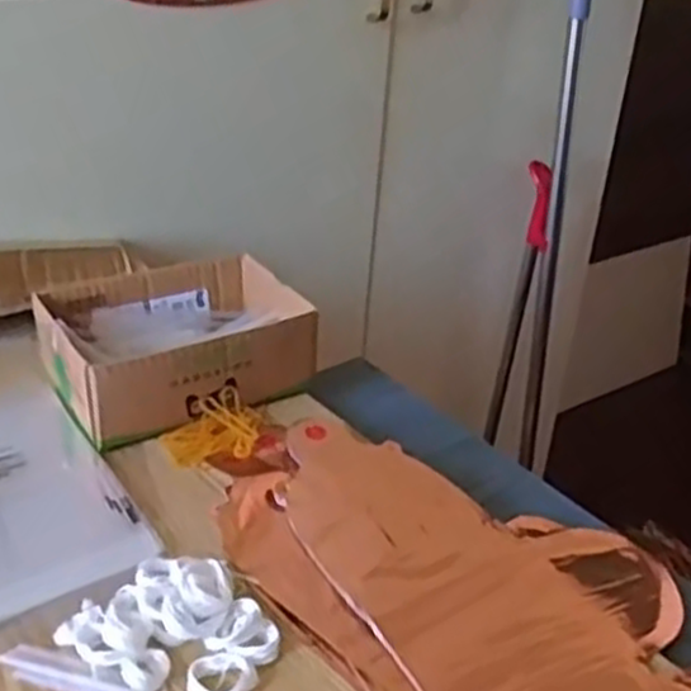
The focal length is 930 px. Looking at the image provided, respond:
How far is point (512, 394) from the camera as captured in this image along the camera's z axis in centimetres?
133.0

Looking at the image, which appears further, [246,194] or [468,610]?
[246,194]

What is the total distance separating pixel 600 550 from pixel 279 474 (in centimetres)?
22.0

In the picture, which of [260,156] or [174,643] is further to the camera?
[260,156]

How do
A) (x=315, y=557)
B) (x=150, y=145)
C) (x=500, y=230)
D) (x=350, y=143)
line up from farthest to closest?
1. (x=500, y=230)
2. (x=350, y=143)
3. (x=150, y=145)
4. (x=315, y=557)

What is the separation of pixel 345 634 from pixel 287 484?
0.13 m

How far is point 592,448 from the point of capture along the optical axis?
5.636ft

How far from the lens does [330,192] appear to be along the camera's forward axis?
1068 mm

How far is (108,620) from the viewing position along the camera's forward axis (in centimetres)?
52.8

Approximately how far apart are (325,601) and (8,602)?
0.18 meters

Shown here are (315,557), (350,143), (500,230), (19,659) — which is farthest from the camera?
(500,230)

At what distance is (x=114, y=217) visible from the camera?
939 millimetres

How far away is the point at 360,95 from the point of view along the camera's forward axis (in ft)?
3.34

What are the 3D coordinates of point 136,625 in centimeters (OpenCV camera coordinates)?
(-11.5, 15.4, 52.5)

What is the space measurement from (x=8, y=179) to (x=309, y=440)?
38.6cm

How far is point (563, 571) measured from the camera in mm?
583

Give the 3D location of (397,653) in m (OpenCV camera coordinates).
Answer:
(0.030, 0.174, 0.528)

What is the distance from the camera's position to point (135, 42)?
0.84 metres

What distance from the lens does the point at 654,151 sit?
2.19 meters

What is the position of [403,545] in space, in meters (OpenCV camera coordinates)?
(0.037, 0.127, 0.590)

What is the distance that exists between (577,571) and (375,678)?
0.15 metres

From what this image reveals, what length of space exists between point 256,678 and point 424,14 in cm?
75.1

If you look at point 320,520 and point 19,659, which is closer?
point 19,659
